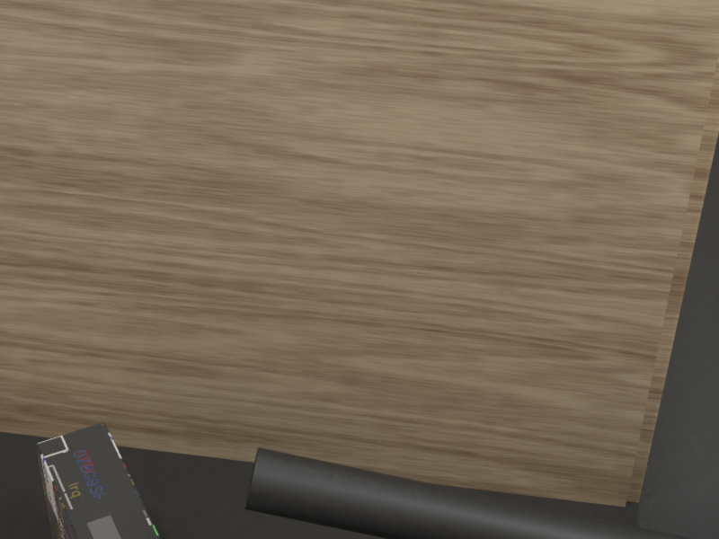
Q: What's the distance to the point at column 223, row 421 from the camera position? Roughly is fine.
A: Approximately 67 centimetres
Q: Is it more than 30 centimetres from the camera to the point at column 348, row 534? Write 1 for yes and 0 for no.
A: 1
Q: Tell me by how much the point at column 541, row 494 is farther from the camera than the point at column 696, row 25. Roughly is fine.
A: Approximately 16 centimetres
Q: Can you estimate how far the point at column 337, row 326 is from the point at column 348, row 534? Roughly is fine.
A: Approximately 10 centimetres
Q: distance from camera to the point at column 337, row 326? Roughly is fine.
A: Approximately 62 centimetres
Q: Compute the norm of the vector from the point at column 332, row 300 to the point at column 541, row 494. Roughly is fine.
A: Approximately 14 centimetres
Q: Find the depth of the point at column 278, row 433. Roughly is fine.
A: Approximately 67 centimetres
